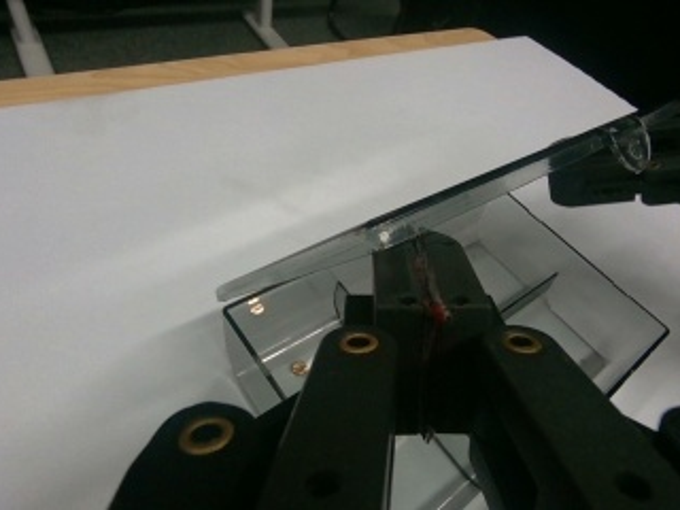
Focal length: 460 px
distance from the surface at (311, 166) to the surface at (117, 62) is roughly 1.492 m
Of the surface at (215, 213) and the surface at (338, 107), the one farther from the camera is the surface at (338, 107).
Seen from the camera, the surface at (71, 394) lies at a depth of 0.206 m.
As far as I can tell, the surface at (364, 115) is 0.390 m from the camera.
The surface at (364, 115) lies at a distance from the surface at (338, 107) of about 0.023 m.
The surface at (56, 24) lies at roughly 1.601 m from the camera.
